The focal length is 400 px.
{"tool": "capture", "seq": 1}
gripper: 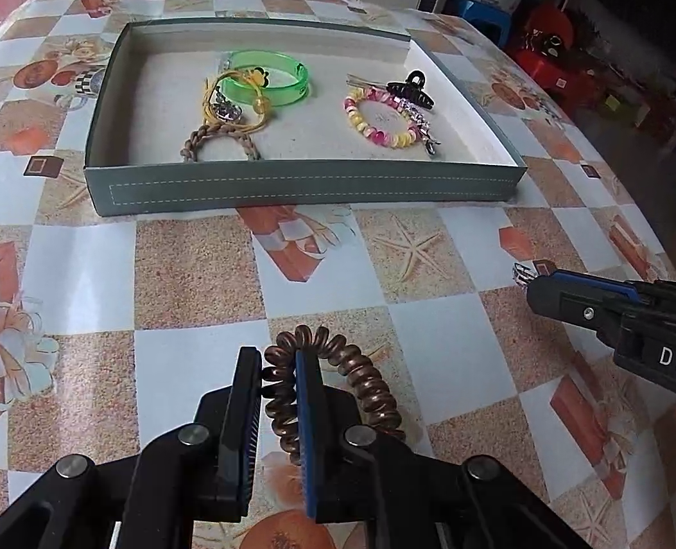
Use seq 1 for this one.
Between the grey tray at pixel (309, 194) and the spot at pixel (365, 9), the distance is 17.0 in.
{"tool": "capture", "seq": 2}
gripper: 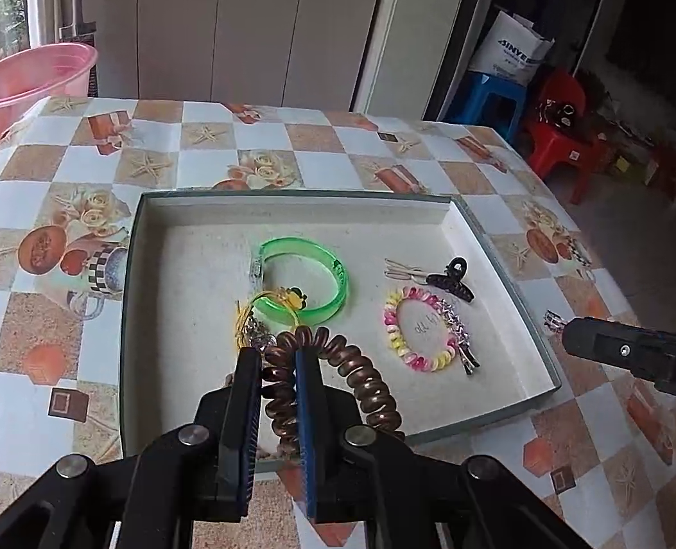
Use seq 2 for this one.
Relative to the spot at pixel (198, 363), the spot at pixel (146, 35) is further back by 34.4 in.
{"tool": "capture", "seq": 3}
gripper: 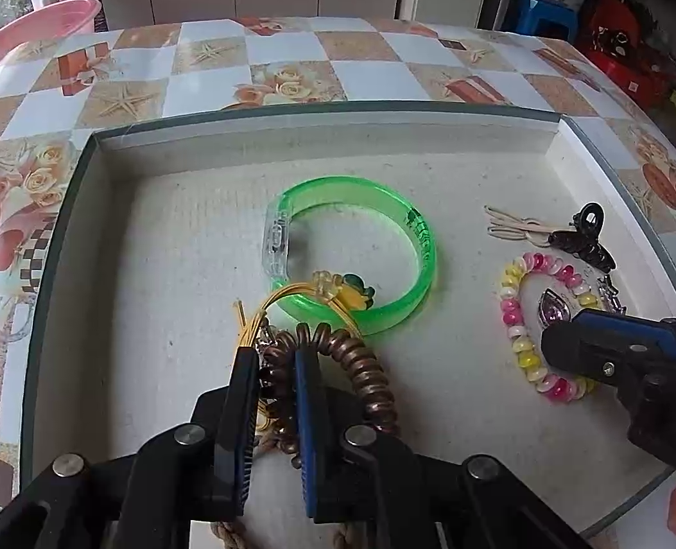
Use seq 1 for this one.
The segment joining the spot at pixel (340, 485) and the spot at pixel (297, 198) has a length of 7.1 in.
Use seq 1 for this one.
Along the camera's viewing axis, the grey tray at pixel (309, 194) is 8.9 in out.
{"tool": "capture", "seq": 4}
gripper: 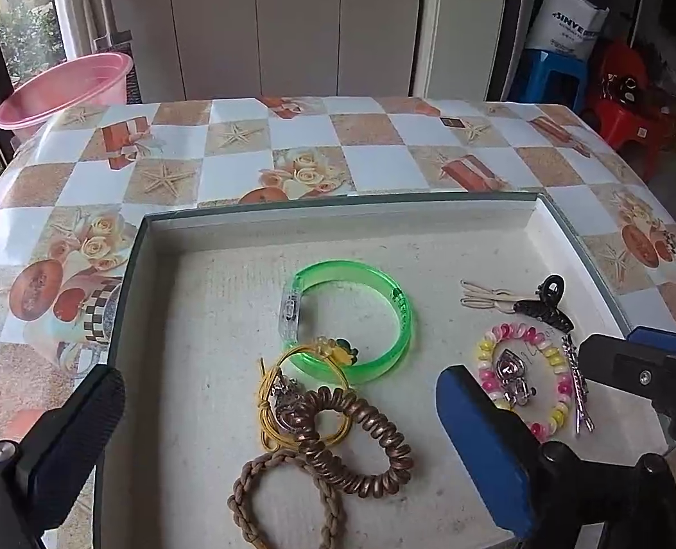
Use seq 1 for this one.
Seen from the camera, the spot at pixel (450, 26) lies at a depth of 21.3 in.
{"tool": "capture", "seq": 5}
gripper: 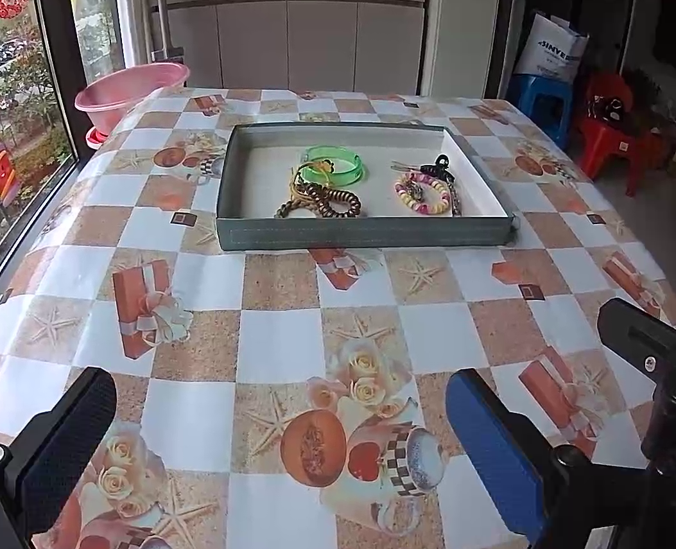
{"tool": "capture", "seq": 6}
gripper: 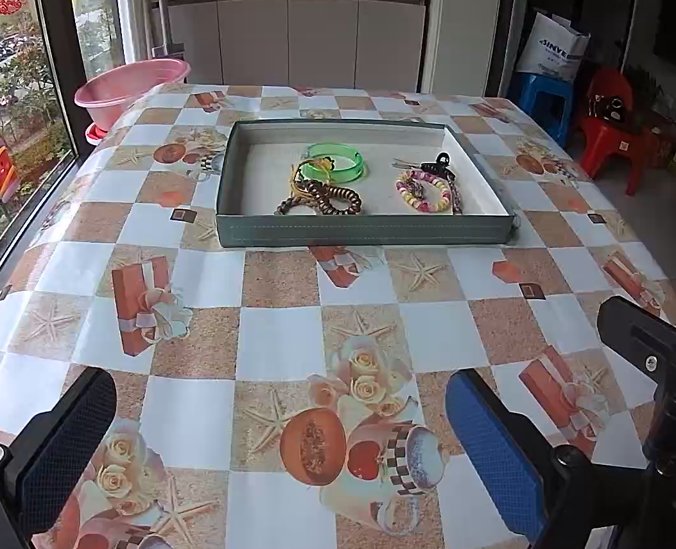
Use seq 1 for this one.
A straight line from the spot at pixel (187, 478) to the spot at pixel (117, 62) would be 11.9 in long.
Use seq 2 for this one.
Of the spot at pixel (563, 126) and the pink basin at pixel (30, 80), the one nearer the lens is the pink basin at pixel (30, 80).
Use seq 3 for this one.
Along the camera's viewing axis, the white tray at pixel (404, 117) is 8.0 in out.
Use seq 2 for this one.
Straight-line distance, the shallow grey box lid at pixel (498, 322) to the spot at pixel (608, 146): 101.3 in.
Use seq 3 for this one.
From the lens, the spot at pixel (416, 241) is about 6.8 in away.
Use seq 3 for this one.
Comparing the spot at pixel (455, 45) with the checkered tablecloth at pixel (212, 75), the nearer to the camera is the checkered tablecloth at pixel (212, 75).
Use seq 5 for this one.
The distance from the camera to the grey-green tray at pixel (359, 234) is 14.2 in.
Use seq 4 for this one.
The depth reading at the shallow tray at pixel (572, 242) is 9.9 in.
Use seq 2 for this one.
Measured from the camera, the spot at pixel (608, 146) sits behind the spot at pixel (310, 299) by 70.0 in.
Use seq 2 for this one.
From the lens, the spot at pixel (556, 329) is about 13.6 in away.
